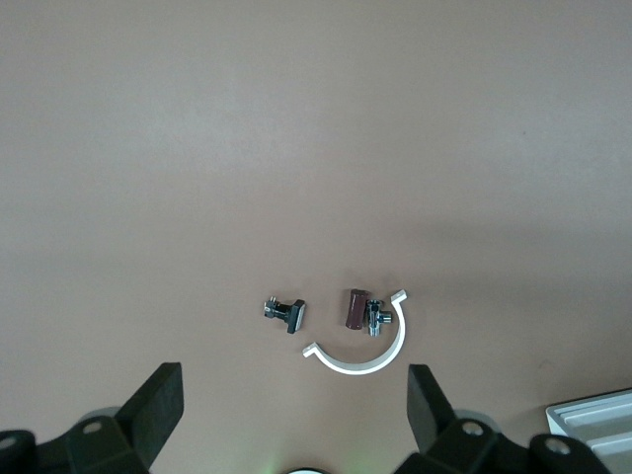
<question>i need the depth for pixel column 550, row 20</question>
<answer>0.546 m</answer>
<question>How far does the camera sit from pixel column 216, row 457?</question>
<answer>0.709 m</answer>
<question>Quick sanity check: pixel column 134, row 378 more than 0.4 m out from the camera?</question>
<answer>yes</answer>
<question>How far does pixel column 558, row 156 lie from the point of view of this shot?</question>
<answer>0.580 m</answer>
<question>Pixel column 216, row 457 from pixel column 445, row 175, distance?</question>
<answer>0.648 m</answer>
<question>Checking: how far is pixel column 304, row 410 from my camera right now?</question>
<answer>0.681 m</answer>
